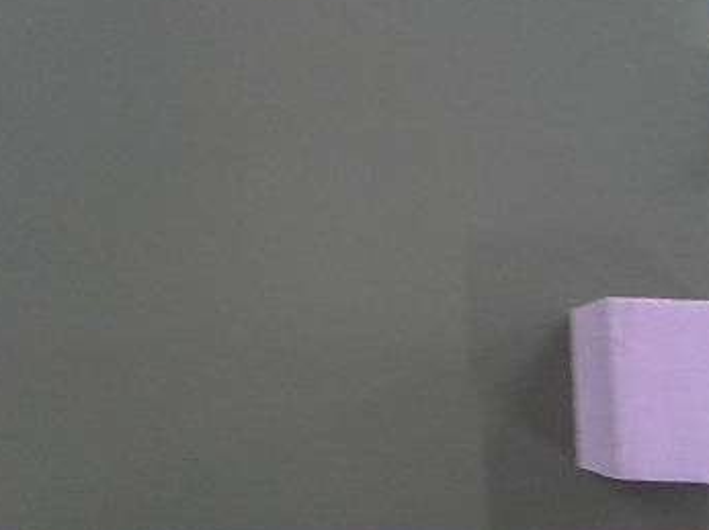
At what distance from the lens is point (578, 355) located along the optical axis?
0.383 m

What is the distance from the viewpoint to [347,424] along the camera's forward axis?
0.391 m

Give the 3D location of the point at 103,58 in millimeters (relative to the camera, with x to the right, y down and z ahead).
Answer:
(-111, -92, 415)

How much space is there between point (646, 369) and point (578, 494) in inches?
2.71

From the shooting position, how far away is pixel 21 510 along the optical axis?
393 mm

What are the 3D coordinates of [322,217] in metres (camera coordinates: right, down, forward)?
(-0.013, -0.020, 0.402)

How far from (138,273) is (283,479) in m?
0.105

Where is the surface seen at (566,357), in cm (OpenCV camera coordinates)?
(8.6, 3.7, 39.2)

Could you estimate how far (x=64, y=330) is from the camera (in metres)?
0.401

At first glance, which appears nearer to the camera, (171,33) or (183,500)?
(183,500)

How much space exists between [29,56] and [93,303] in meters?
0.115

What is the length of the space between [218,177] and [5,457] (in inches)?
5.71

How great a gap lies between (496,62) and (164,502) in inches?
9.08

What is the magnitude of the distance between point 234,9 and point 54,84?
86 millimetres

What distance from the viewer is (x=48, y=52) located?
16.40 inches

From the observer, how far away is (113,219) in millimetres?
406

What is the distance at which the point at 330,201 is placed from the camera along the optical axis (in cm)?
40.3

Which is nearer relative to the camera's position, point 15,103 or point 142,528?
point 142,528

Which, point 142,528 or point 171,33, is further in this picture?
point 171,33

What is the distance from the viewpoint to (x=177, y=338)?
1.307ft

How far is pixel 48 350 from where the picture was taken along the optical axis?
400mm
